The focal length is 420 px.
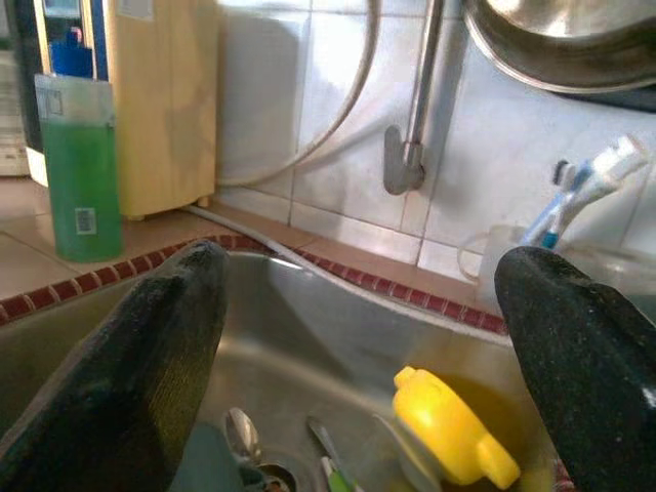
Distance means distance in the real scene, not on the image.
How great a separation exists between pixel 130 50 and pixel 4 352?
301 millimetres

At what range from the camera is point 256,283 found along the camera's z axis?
0.51m

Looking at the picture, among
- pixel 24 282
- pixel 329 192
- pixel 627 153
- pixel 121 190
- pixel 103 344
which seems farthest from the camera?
pixel 329 192

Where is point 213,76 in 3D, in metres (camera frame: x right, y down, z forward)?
(-0.147, -0.213, 0.534)

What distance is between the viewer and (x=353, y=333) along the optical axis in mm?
467

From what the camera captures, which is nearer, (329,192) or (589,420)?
(589,420)

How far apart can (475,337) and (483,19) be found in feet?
0.96

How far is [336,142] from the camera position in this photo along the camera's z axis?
0.52 meters

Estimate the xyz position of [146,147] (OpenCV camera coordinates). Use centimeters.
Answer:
(-20.3, -10.5, 46.1)

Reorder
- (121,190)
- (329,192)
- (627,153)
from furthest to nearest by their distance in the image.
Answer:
(329,192)
(121,190)
(627,153)

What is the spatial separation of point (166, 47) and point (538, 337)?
490mm

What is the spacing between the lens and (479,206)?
1.488 ft

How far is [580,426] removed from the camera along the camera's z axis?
0.07m

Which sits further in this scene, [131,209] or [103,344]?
[131,209]

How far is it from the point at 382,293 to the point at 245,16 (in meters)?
0.40

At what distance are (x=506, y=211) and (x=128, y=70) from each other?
1.381ft

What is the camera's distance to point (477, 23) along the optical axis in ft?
1.29

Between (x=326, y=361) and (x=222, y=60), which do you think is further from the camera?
(x=222, y=60)

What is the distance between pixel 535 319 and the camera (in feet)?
0.27

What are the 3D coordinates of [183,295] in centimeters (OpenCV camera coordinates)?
(-2.6, 1.0, 7.5)

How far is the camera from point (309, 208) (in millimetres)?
559

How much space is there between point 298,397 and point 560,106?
414 millimetres

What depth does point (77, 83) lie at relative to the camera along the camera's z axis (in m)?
0.35
